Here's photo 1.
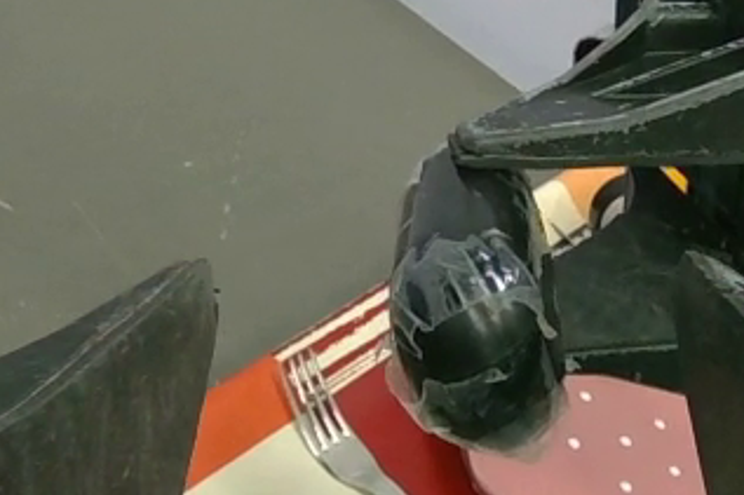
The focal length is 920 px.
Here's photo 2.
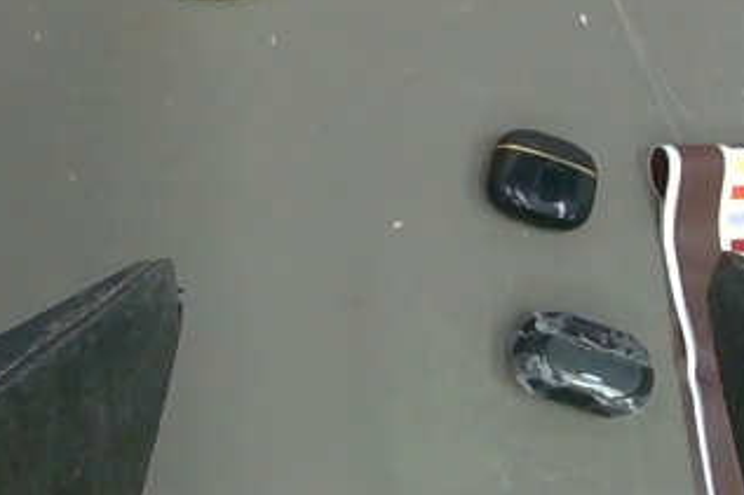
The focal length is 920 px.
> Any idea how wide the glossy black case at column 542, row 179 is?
5.3 centimeters.
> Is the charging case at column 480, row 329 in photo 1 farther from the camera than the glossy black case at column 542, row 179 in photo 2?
No.
